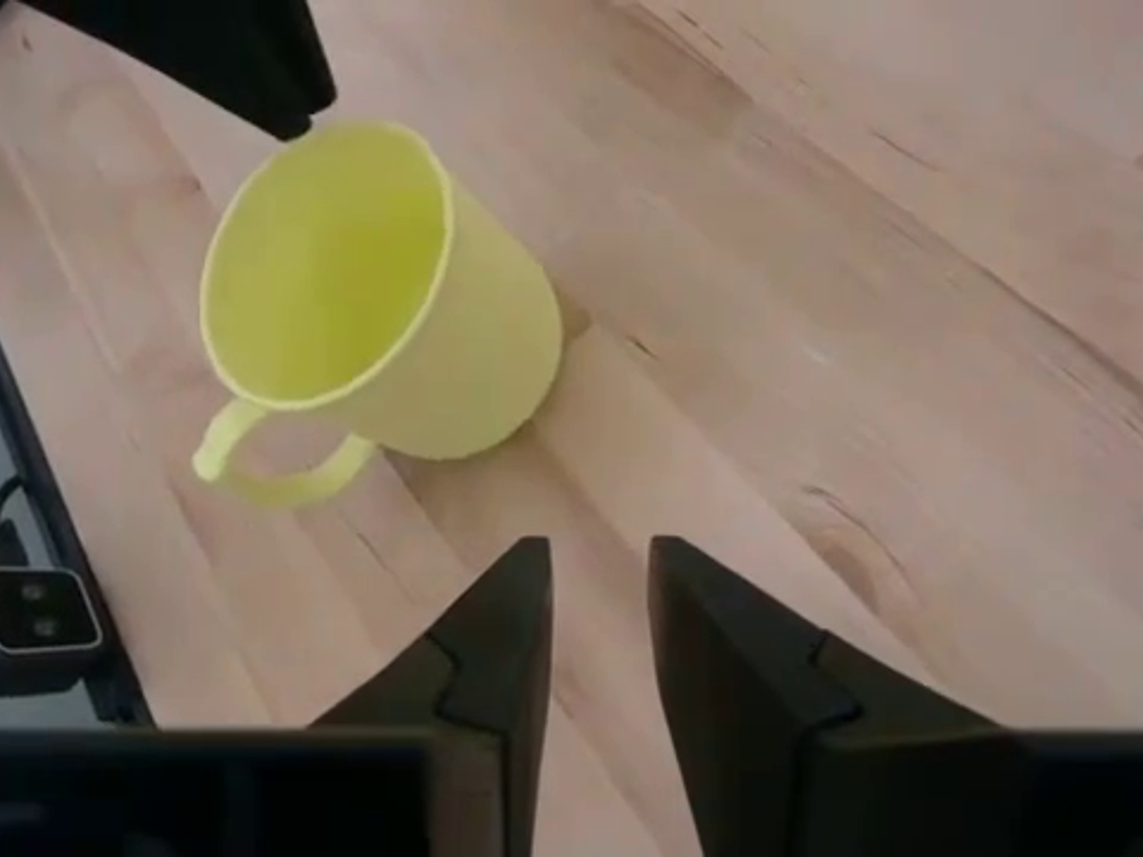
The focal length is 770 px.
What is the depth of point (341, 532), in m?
0.292
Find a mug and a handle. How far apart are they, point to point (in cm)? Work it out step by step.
Mug: pixel (382, 322), depth ≈ 26.5 cm
Handle: pixel (296, 489), depth ≈ 26.2 cm
Gap across the image ≈ 6.4 cm
Depth gap = 26.5 - 26.2 = 0.3 cm
Total distance = √(gap across the image² + depth gap²) = √(6.4² + 0.3²) = 6.4 cm
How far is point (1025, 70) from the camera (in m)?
0.231
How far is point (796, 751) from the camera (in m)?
0.063
